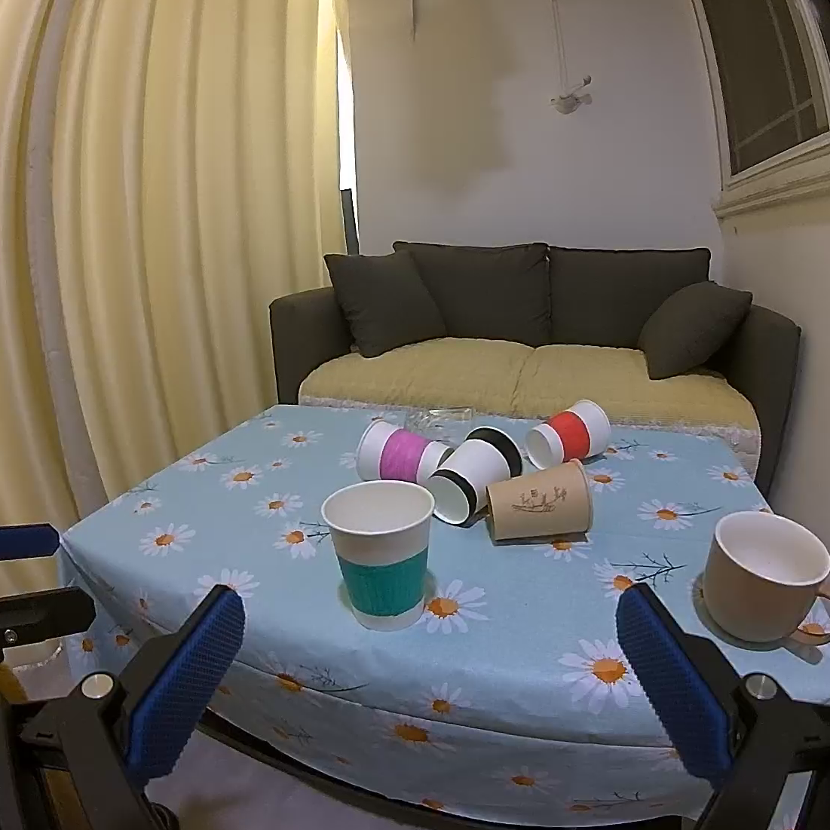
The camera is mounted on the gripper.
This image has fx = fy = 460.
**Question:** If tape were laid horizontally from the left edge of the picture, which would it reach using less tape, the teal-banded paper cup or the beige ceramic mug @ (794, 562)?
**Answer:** The teal-banded paper cup.

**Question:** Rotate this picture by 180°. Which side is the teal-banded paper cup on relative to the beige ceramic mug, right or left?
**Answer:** Right.

